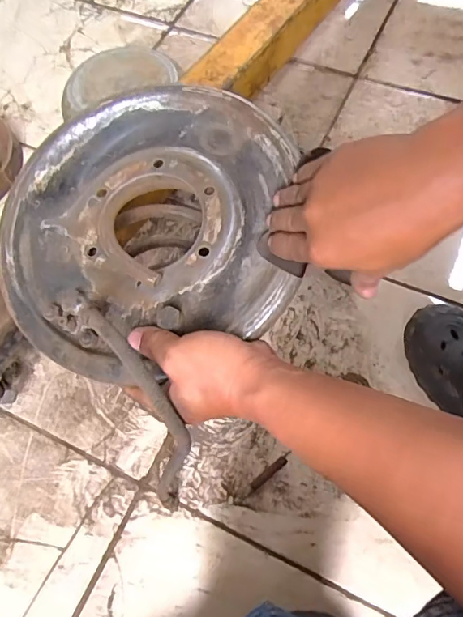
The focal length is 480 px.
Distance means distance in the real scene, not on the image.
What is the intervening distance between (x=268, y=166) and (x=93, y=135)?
16.9cm

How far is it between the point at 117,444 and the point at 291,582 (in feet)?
0.86

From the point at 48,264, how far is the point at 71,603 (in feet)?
1.30

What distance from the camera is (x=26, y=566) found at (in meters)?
0.56

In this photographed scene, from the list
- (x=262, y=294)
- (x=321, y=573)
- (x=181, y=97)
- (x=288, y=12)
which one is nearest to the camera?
(x=262, y=294)

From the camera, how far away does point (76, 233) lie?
0.41 metres

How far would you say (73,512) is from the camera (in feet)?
1.91

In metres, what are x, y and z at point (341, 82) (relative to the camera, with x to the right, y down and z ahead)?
(0.206, -0.423, 0.876)

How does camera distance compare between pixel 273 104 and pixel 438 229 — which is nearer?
pixel 438 229

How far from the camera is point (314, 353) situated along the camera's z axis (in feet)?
2.15

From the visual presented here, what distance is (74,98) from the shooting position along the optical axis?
70.0cm

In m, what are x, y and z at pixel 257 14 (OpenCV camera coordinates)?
(0.039, -0.444, 0.708)

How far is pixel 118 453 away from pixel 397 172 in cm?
49.9

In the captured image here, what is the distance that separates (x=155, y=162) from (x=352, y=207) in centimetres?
21.6

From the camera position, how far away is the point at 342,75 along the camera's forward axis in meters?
0.88

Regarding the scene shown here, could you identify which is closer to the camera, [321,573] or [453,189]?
[453,189]

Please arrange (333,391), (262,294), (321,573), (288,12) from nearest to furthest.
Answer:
(333,391), (262,294), (321,573), (288,12)

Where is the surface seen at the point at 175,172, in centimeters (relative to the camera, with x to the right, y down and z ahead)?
(-4.9, -12.0, 41.6)

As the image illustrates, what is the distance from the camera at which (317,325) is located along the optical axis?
674 mm

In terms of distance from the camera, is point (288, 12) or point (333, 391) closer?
point (333, 391)

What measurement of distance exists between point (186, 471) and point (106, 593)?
15.6cm

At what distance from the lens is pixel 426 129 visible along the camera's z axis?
0.26 m

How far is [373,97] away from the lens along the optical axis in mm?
853
